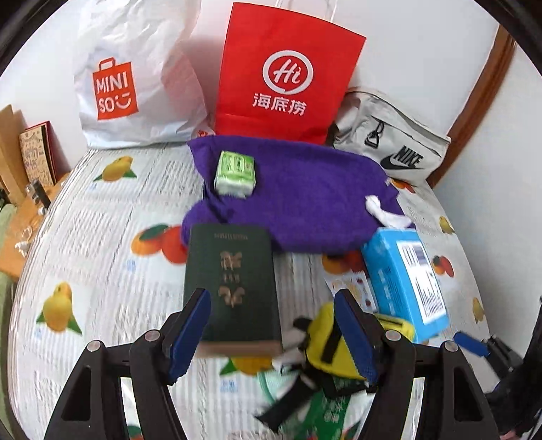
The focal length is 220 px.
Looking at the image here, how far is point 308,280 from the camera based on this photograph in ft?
0.848

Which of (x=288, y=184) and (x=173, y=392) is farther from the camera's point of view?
(x=288, y=184)

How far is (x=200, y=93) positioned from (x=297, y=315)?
39.0 cm

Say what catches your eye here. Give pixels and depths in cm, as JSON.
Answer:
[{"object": "yellow pouch", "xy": [329, 340], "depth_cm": 17.0}, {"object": "red paper bag", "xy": [286, 68], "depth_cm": 30.4}, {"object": "dark green book", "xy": [233, 284], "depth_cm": 17.0}, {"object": "grey Nike pouch", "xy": [393, 146], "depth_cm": 40.8}, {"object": "green tissue pack", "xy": [235, 174], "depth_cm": 29.4}, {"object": "purple towel", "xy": [304, 195], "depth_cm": 34.6}]

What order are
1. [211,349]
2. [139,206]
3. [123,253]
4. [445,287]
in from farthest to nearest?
[445,287] > [139,206] > [123,253] > [211,349]

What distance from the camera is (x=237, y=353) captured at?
139 mm

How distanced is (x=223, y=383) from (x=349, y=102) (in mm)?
528

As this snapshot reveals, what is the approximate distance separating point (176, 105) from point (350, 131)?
356 millimetres

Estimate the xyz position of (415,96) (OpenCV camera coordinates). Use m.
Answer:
(0.403, -0.360, 0.443)

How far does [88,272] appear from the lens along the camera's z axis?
18.7 centimetres

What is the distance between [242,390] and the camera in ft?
0.530

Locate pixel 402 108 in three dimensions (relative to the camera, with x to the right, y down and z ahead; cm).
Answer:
(28.8, -25.3, 37.2)

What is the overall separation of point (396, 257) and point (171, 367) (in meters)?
0.266

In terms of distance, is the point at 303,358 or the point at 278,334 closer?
the point at 278,334

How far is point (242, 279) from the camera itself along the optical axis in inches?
6.86

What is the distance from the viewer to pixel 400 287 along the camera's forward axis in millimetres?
218

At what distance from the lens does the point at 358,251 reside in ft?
0.994

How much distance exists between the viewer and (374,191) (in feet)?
1.266
